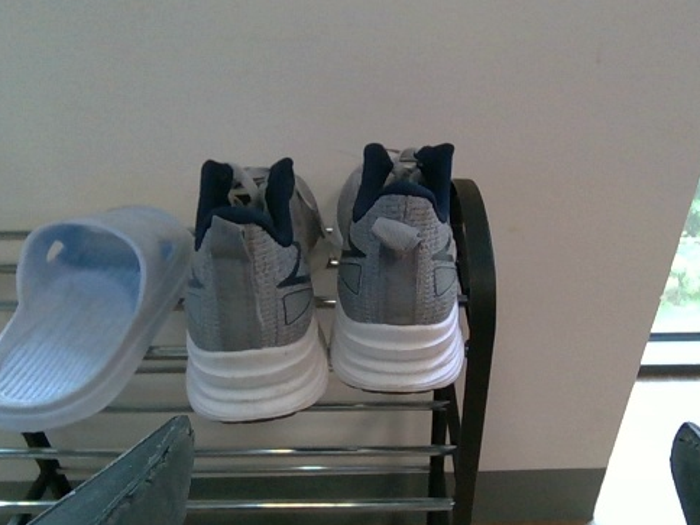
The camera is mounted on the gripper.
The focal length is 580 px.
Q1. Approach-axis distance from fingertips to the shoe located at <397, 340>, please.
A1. 181 millimeters

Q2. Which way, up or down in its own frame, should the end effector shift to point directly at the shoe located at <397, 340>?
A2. Down

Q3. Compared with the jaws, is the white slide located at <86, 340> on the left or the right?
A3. Left

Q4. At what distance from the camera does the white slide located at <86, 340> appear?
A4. 352 millimeters

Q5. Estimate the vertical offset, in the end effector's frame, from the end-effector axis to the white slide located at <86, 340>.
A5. Down: 124 millimeters

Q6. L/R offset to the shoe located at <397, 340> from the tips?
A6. Left: 3 millimeters

